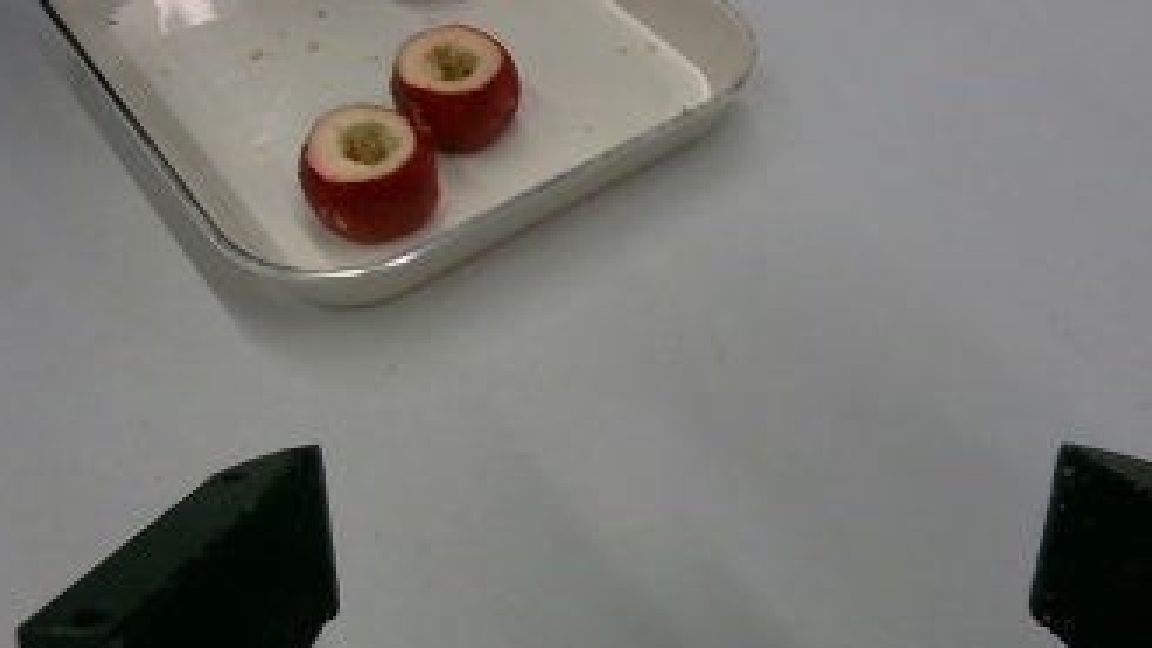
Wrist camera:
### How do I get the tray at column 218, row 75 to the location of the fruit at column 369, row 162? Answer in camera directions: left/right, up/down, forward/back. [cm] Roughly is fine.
5 cm to the right / 3 cm down / 3 cm back.

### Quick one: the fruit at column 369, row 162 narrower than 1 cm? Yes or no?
No.

